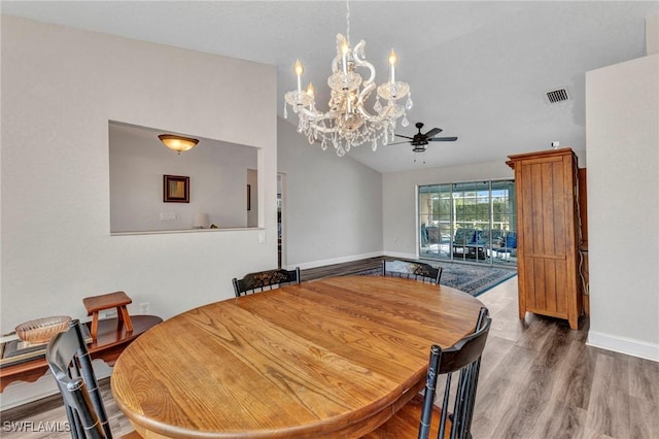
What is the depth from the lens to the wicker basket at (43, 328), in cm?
166.3
